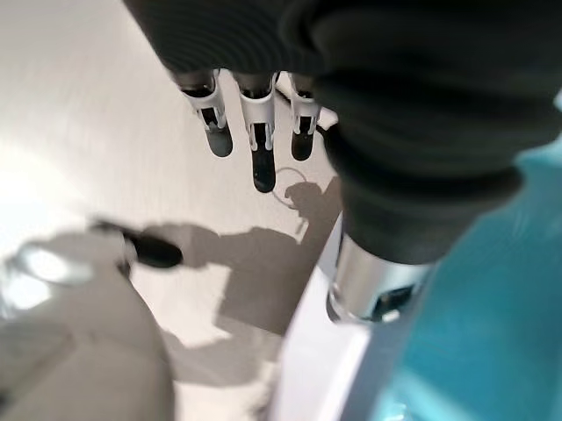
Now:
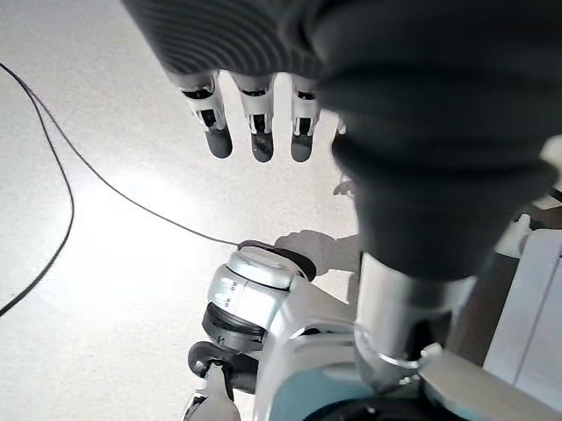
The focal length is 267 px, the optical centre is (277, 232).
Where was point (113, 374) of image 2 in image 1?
out of view
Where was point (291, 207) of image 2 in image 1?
[162, 173]
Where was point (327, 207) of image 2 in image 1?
[204, 180]
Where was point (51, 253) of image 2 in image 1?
out of view
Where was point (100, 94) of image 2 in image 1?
out of view
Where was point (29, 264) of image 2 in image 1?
out of view
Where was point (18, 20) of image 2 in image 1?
out of view
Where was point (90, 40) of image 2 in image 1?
out of view
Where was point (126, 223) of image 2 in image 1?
out of view
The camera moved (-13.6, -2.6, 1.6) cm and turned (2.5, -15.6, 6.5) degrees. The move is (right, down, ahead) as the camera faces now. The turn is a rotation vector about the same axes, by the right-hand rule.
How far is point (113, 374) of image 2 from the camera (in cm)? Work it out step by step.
In image 1: out of view, so can't triangulate
Depth ≈ 57.0 cm
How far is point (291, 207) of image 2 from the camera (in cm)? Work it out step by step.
In image 1: (162, 173)
Lens distortion: small
With the camera's turn undone = (162, 173) rotated by (-2.5, 15.6, -6.5) degrees = (237, 197)
Disparity in x = 237 - 291 = -54 px
Pixels from centre = 237 - 277 = -40 px
Depth = (focal length * move right - pixels from centre * move ahead) / disparity = (267 * (-13.6) - (-40) * 1.6) / (-54) = (-3631.2 - (-64)) / (-54) = -3567.2 / (-54) = 66.1 cm
